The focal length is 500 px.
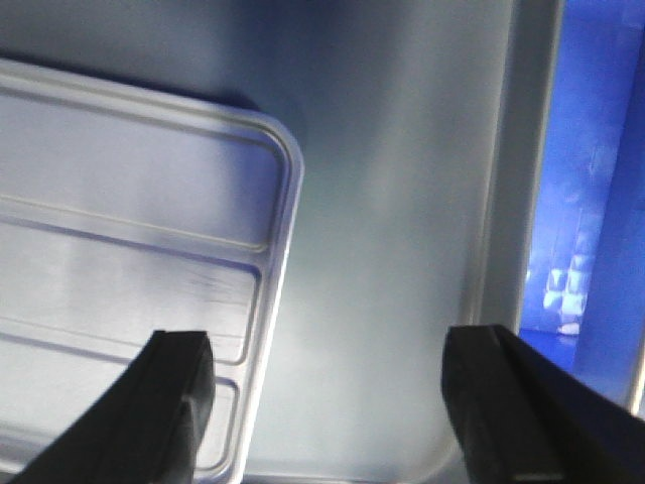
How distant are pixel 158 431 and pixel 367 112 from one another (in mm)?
134

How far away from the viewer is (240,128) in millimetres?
179

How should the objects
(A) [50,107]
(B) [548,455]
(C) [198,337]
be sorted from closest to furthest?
(B) [548,455], (C) [198,337], (A) [50,107]

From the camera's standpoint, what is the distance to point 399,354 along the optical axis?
0.19 m

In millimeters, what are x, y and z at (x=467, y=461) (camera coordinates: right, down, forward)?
(27, 44, 92)

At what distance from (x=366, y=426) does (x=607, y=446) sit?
0.469 feet

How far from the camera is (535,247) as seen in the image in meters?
0.18

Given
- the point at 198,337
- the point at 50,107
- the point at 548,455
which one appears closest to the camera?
the point at 548,455

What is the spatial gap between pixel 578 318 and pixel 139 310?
0.17 m

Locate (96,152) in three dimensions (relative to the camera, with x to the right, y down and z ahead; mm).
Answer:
(-82, -26, 180)

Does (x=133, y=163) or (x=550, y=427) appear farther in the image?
(x=133, y=163)

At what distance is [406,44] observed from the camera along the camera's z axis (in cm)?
17.9

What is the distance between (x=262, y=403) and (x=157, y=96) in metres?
0.12

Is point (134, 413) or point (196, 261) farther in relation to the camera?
point (196, 261)

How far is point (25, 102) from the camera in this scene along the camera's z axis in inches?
6.96

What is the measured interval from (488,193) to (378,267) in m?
0.05

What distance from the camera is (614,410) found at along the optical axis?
0.250 feet

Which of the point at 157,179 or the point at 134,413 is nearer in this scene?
the point at 134,413

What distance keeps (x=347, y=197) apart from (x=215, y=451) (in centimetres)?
11.1

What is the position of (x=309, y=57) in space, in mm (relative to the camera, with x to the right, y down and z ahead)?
(-4, -60, 178)

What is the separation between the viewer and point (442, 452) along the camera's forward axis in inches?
7.71

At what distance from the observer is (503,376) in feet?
0.30

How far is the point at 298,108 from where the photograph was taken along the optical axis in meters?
0.18
